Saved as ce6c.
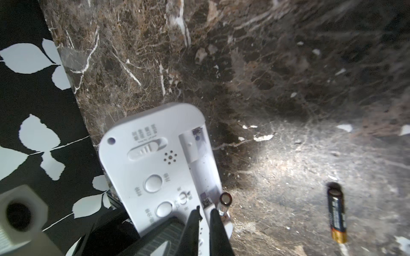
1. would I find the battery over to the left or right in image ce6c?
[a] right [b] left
a
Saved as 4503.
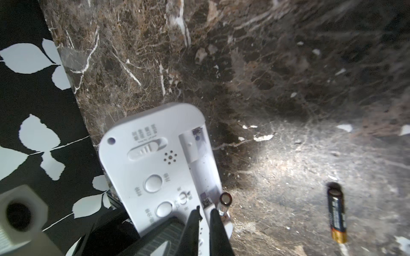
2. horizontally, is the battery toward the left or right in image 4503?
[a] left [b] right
b
